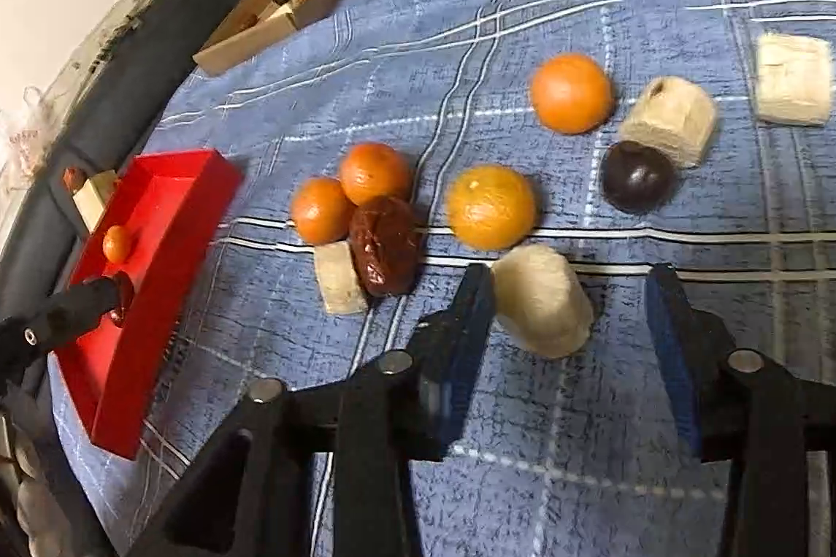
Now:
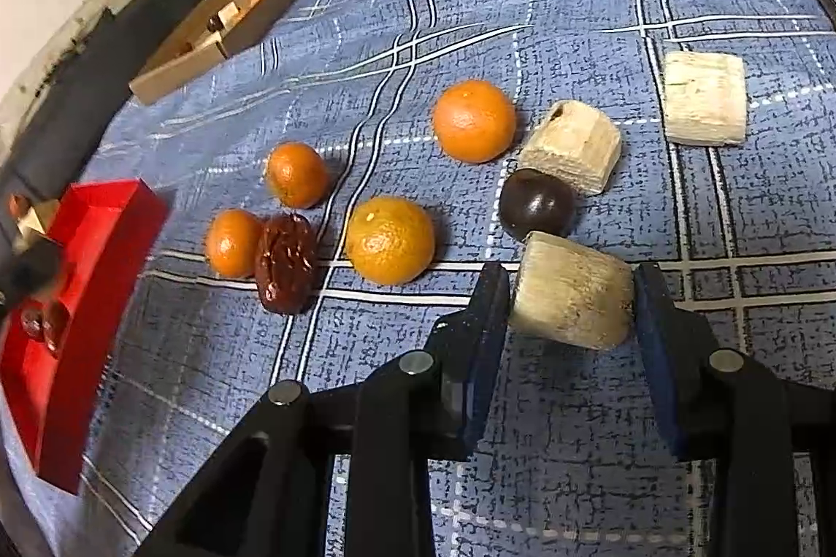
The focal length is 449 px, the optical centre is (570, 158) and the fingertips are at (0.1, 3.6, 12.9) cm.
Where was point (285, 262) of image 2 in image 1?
[383, 229]
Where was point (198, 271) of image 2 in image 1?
[278, 237]
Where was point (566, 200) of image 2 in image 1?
[665, 172]
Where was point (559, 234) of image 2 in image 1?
[655, 204]
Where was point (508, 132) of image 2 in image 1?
[604, 104]
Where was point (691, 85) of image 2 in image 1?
[783, 66]
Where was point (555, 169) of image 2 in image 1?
[656, 142]
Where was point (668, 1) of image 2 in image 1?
out of view
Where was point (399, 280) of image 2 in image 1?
[498, 246]
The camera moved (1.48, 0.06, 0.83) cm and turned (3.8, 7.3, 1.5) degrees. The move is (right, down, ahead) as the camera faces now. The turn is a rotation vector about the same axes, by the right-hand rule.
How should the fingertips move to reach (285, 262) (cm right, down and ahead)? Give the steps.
Match in image 1: (383, 229)
Lens distortion: too large to triangulate
Depth ≈ 14.5 cm
Right of the camera ≈ -11.0 cm
Down from the camera ≈ 4.1 cm
From the fingertips = (right, down, depth) - fingertips = (-11.0, 4.1, 14.5) - (0.1, 3.6, 12.9) = (-11.1, 0.5, 1.6) cm
Between the fingers? no
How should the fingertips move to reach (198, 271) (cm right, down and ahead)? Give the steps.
Match in image 1: (278, 237)
Lens distortion: too large to triangulate
Depth ≈ 17.4 cm
Right of the camera ≈ -19.9 cm
Down from the camera ≈ 6.1 cm
From the fingertips = (right, down, depth) - fingertips = (-19.9, 6.1, 17.4) - (0.1, 3.6, 12.9) = (-20.0, 2.5, 4.5) cm
Between the fingers? no
